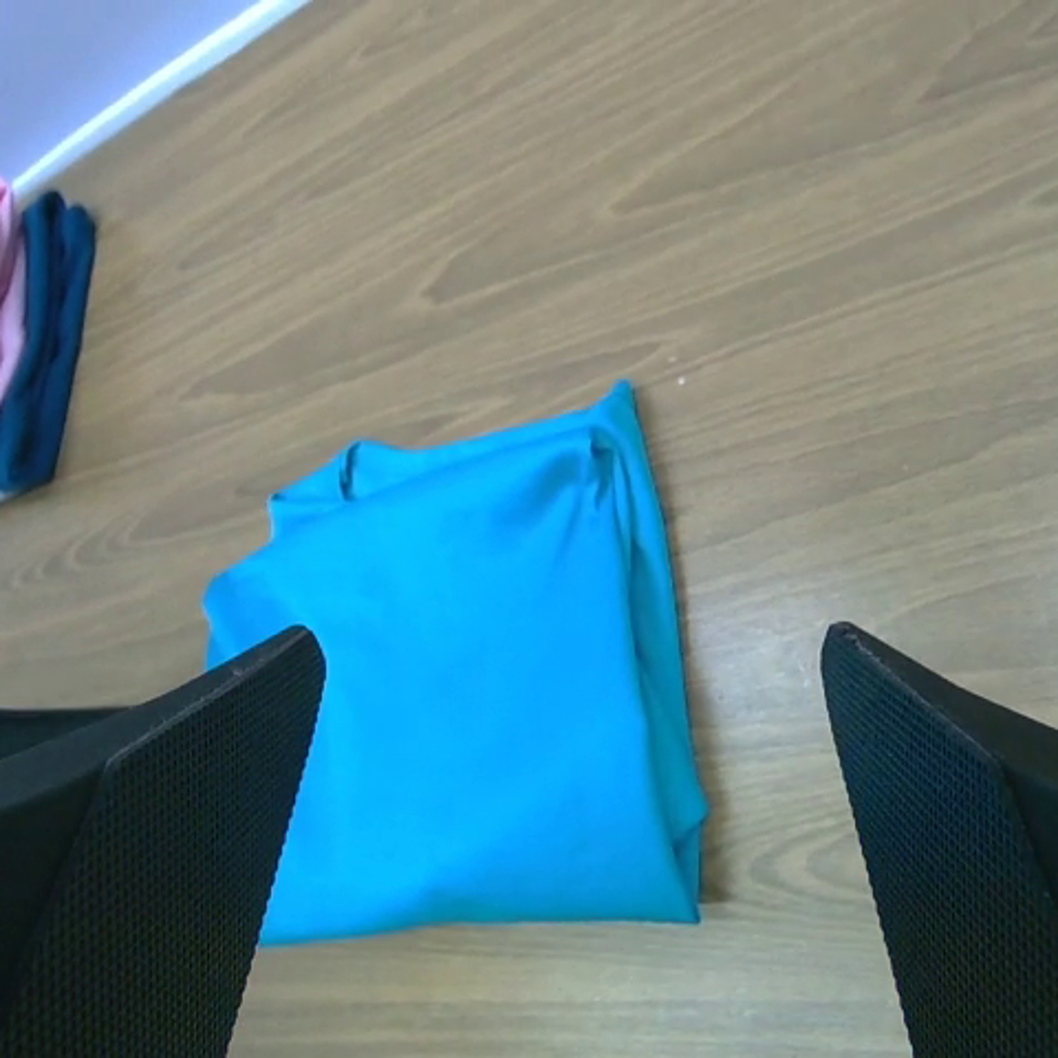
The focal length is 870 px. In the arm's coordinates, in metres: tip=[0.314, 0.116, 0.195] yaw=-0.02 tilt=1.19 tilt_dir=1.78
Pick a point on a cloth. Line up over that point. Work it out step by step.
Cloth: pixel (499, 776)
Spot straight below the gripper: (843, 701)
Offset right in the picture ≈ -0.124 m
Offset up in the picture ≈ -0.023 m
Picture right, in the arm's axes = (cos(yaw), sin(yaw)) = (cos(-0.02), sin(-0.02)) = (1.000, -0.020)
Picture up, in the arm's axes = (-sin(yaw), cos(yaw)) = (0.020, 1.000)
Move = offset right × picture right + offset up × picture up = -0.124 × (1.000, -0.020) + (-0.023) × (0.020, 1.000) = (-0.124, -0.021) m
Goal = tip + move = (0.314, 0.116) + (-0.124, -0.021) = (0.190, 0.095) m
Distance to move = √((-0.124)² + (-0.021)²) = 0.126 m
Lined up before the move (within 0.02 m)? 0.126 ≥ 0.02, so no
